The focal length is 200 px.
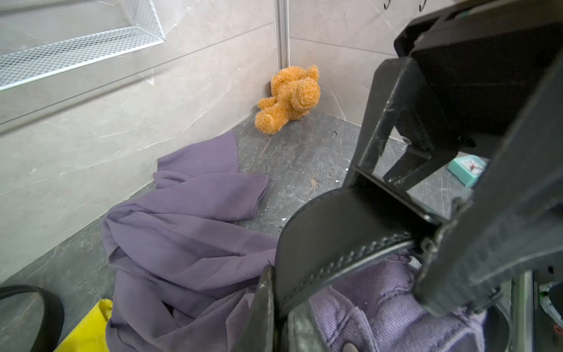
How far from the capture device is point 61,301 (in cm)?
34.0

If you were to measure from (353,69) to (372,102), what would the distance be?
1.939ft

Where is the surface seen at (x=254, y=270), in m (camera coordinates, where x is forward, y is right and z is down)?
(0.321, -0.044, 0.156)

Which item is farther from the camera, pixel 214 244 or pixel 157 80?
pixel 157 80

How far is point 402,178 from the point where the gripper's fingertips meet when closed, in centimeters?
8.4

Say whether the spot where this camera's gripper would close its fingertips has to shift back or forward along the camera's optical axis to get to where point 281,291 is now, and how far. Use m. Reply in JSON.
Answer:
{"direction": "back", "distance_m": 0.021}

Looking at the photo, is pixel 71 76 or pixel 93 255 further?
pixel 93 255

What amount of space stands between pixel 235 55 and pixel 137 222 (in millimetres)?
479

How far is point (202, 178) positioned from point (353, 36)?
544 mm

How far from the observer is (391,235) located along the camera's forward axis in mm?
64

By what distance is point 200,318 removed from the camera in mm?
291

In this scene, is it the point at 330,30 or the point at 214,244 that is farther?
the point at 330,30

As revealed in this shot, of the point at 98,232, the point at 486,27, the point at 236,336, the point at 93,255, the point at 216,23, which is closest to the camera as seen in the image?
the point at 486,27

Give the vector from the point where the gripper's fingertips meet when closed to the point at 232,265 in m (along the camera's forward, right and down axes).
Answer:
(0.233, -0.081, 0.101)

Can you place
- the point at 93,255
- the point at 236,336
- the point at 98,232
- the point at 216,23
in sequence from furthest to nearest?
the point at 216,23
the point at 98,232
the point at 93,255
the point at 236,336

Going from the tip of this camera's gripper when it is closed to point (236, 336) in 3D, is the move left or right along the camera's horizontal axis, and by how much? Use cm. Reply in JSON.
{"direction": "left", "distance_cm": 6.1}

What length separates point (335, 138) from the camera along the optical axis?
0.595m

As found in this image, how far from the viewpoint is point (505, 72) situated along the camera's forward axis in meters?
0.067

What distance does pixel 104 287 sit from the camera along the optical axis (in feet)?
1.157

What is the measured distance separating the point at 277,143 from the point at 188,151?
0.259 m

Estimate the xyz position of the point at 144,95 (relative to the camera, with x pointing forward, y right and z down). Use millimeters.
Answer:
(445, -309, -154)

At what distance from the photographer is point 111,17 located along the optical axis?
0.354 meters

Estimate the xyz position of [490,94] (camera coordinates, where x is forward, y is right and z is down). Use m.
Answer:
(0.077, 0.082, -0.027)

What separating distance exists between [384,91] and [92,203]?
0.605 m

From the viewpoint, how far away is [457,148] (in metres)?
0.113

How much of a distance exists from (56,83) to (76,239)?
0.294m

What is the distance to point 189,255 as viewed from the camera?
354 mm
